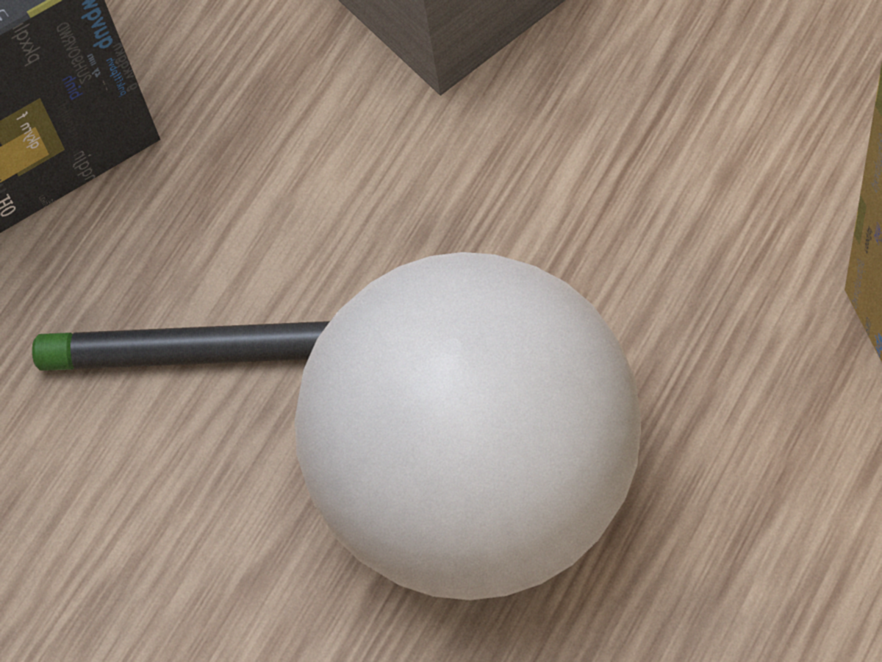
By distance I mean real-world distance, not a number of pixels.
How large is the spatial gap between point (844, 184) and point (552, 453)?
0.431 ft

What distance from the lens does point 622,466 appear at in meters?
0.407

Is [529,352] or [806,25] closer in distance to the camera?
[529,352]

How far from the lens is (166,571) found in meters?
0.454

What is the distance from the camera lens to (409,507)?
393 mm

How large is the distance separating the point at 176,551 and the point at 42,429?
0.046 m

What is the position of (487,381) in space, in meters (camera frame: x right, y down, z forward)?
(0.009, 0.010, 0.389)

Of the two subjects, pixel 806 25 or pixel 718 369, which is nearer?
pixel 718 369

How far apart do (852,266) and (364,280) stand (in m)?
0.114

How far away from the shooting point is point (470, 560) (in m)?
0.398

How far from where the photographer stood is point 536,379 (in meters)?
0.391

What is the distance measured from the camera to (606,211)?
1.592ft

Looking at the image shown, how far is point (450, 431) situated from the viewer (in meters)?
0.387

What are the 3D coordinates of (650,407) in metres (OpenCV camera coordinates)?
(0.047, 0.017, 0.460)

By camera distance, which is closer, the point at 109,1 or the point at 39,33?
the point at 39,33

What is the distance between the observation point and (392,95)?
50.7 cm

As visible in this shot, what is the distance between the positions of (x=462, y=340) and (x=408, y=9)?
0.121 meters
